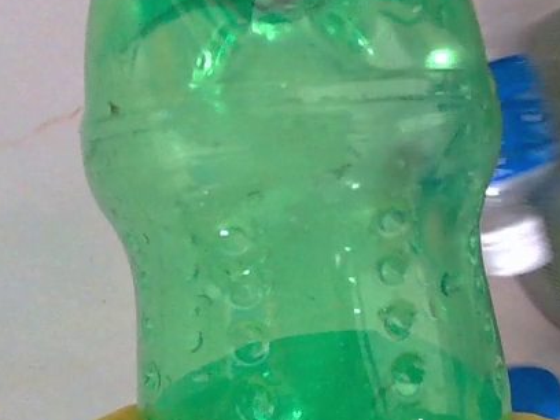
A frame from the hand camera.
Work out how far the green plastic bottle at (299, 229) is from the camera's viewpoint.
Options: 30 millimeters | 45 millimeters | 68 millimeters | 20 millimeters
68 millimeters
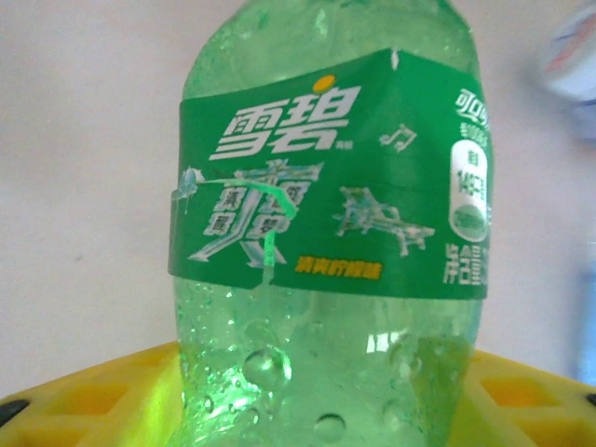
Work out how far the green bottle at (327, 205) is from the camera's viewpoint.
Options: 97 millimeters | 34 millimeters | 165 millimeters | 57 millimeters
57 millimeters
